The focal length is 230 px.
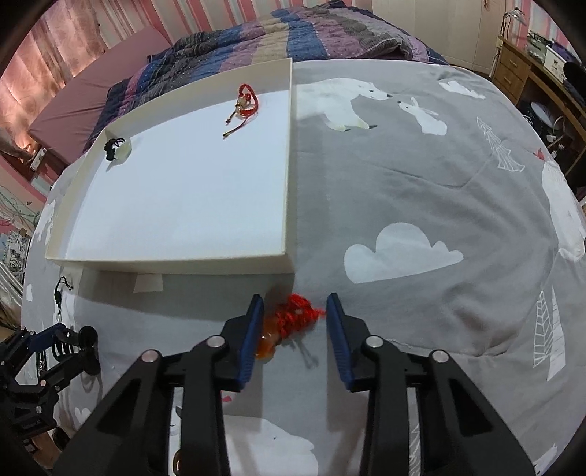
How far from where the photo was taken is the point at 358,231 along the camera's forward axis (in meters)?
0.14

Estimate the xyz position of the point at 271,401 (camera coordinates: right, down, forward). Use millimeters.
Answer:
(-13, 94, 107)

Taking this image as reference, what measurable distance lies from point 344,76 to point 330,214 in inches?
7.71

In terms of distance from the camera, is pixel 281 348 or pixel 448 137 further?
pixel 448 137

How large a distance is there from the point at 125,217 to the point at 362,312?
0.23 metres

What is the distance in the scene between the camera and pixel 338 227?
0.474 ft

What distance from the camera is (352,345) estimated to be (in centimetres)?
7.7

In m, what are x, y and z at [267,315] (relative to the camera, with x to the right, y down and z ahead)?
(-0.016, 0.045, 0.129)

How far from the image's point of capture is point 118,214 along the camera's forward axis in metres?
0.19

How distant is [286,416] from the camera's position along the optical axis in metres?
0.10

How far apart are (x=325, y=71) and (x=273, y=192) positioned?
0.20m

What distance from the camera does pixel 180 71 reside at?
932 mm

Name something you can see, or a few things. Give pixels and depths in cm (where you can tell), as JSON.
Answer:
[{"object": "shallow white tray", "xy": [171, 262], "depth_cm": 11.9}, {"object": "red knot", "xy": [293, 318], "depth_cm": 12.2}, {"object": "striped quilt", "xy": [293, 33]}, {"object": "red cord bracelet", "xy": [246, 104]}]

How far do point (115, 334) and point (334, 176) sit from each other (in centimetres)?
22.6

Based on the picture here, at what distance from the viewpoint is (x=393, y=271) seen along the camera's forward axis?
0.416 feet

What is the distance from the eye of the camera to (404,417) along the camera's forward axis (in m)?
0.04

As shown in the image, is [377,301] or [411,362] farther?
[377,301]

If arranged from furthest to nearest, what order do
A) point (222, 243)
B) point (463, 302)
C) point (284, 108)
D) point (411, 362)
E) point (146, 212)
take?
1. point (284, 108)
2. point (146, 212)
3. point (222, 243)
4. point (463, 302)
5. point (411, 362)
